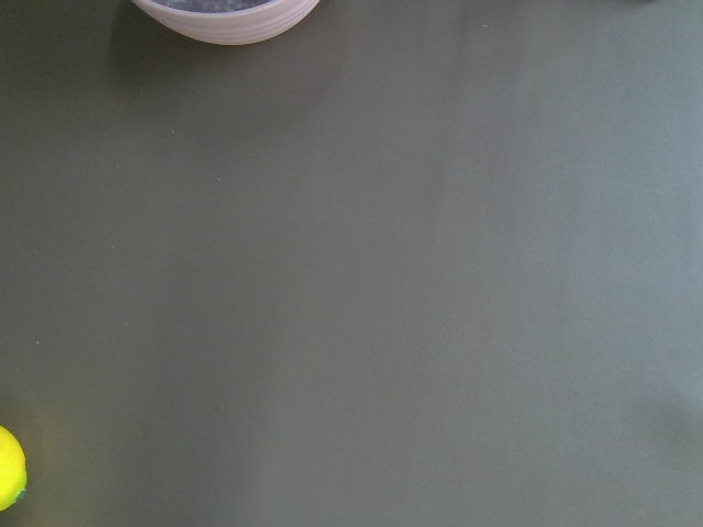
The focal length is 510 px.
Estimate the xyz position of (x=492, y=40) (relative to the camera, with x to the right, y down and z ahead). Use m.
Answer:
(0.121, -0.193, 0.441)

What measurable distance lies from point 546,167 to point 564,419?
0.670ft

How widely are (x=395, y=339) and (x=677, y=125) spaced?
301 millimetres

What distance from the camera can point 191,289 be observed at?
40.8cm

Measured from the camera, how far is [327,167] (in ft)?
1.39

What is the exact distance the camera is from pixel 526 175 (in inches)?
16.67

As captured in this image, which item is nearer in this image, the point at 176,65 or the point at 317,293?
the point at 317,293

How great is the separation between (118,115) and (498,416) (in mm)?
397

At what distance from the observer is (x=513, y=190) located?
0.42 m

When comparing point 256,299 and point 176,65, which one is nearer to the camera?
point 256,299

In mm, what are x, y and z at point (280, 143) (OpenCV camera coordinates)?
(-61, -100, 427)

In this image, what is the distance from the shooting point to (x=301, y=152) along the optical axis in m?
0.43

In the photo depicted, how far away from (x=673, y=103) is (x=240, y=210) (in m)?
0.38

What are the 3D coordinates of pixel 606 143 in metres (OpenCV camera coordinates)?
(0.214, -0.100, 0.428)

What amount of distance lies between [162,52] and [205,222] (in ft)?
0.51

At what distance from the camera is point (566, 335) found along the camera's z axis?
1.327ft

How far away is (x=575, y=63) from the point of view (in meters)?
0.44

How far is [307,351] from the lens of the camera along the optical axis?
40.2 centimetres

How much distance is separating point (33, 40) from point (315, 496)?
1.478 feet

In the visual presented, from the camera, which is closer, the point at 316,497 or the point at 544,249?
the point at 316,497

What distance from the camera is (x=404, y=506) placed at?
385 mm
